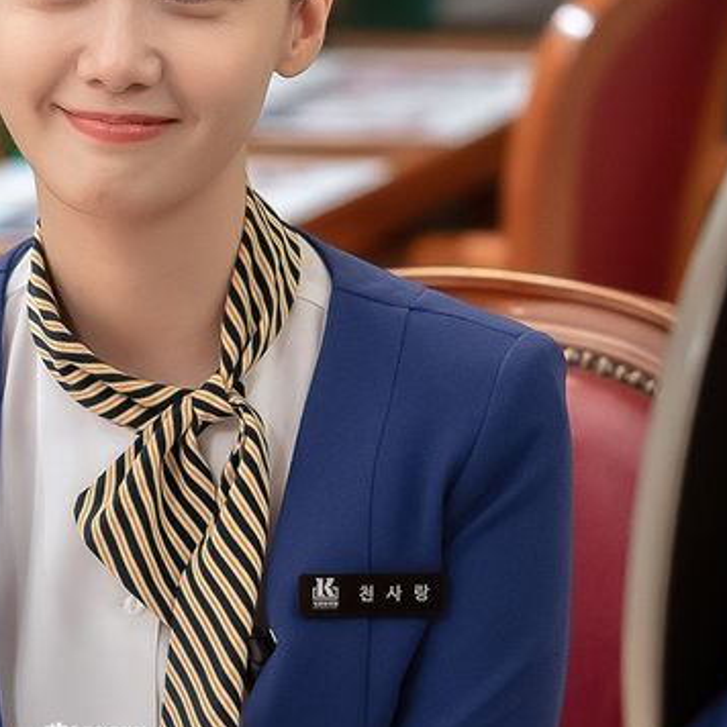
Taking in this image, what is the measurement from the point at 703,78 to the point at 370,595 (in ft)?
11.3

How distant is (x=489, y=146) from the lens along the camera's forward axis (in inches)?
234

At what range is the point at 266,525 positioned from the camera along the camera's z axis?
7.72 ft

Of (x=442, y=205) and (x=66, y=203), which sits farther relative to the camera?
(x=442, y=205)

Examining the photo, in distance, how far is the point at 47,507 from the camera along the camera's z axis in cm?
242

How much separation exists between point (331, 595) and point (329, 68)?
4.43m

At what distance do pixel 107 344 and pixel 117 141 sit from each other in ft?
0.58

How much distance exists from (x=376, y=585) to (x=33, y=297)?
0.19 m

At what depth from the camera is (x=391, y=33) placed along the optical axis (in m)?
7.66

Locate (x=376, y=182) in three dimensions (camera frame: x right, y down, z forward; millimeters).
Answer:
(12, -164, 5317)

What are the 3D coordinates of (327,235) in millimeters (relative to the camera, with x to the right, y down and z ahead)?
(-31, -111, 5094)

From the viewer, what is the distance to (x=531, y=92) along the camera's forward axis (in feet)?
17.3

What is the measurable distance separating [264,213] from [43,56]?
0.23 metres

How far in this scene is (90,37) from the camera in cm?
228

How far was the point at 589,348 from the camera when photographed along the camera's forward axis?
2.95 meters

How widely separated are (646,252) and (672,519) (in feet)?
13.8

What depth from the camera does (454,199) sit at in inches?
240

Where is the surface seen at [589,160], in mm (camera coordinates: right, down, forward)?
(209, -188, 5431)

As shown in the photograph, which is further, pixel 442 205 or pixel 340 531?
pixel 442 205

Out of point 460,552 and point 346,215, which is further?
point 346,215

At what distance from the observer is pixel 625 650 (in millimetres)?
1689
